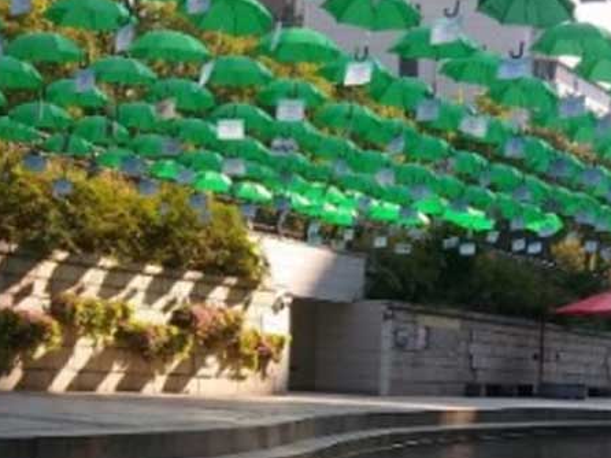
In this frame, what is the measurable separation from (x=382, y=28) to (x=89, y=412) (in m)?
6.00

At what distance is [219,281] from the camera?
29.3 m

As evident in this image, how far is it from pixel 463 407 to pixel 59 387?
32.2ft

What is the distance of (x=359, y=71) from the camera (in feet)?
63.3

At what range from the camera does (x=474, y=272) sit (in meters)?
43.1

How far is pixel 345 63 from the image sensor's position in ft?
67.1

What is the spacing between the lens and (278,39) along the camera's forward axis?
19956mm

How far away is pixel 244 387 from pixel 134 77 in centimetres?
951

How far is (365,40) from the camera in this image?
79.0 metres

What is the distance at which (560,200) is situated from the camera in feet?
118

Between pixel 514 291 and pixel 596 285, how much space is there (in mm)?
8047

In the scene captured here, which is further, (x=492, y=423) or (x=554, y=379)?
(x=554, y=379)

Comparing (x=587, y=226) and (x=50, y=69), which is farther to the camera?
(x=587, y=226)

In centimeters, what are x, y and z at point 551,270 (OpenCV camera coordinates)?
(876, 149, 5109)

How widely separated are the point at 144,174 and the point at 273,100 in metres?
4.99

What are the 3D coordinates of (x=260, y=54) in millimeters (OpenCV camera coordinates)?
(-677, -2658, 21880)

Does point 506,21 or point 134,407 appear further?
point 134,407

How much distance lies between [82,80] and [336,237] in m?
21.5

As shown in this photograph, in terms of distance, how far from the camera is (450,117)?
25308 mm

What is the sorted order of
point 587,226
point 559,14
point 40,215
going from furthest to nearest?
point 587,226 → point 40,215 → point 559,14

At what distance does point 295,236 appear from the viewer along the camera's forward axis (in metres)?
37.2

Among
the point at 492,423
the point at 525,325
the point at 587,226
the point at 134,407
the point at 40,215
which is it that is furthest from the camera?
the point at 587,226

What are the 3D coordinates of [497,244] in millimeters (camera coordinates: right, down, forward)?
(7016, 575, 52295)
